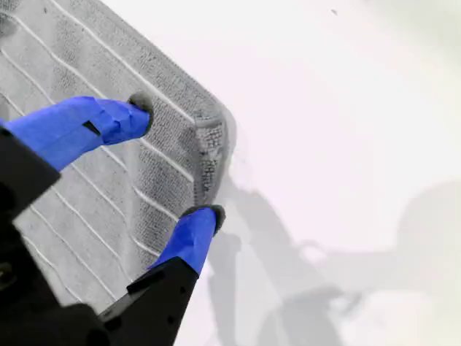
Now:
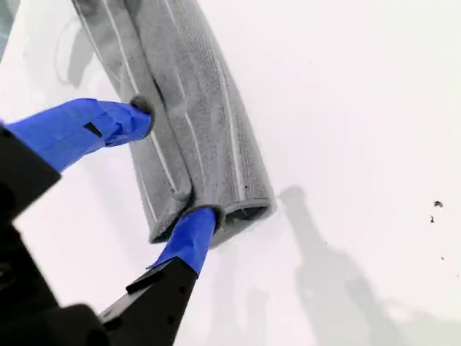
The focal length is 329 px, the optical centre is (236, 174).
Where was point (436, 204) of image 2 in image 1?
out of view
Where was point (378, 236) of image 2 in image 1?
out of view
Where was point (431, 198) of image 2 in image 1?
out of view
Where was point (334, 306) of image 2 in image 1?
out of view
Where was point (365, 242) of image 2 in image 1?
out of view
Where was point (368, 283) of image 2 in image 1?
out of view
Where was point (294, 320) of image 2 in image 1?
out of view
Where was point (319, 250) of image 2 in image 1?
out of view
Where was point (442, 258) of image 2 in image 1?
out of view
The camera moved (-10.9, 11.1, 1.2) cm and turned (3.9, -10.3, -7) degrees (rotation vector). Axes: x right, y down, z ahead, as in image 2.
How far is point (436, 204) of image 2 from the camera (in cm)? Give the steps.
Same point in image 1: out of view, so can't triangulate
Depth ≈ 18.0 cm
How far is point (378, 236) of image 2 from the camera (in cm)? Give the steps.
Same point in image 1: out of view, so can't triangulate
Depth ≈ 19.9 cm
